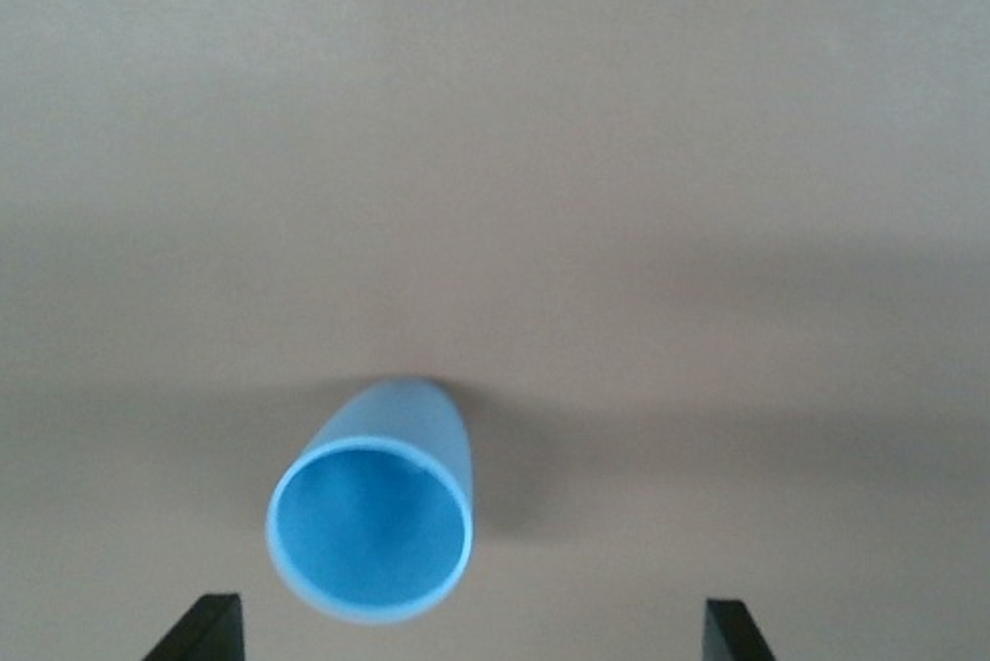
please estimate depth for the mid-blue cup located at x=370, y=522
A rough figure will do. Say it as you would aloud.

Thirty-seven centimetres.

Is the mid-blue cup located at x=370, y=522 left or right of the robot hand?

Left.

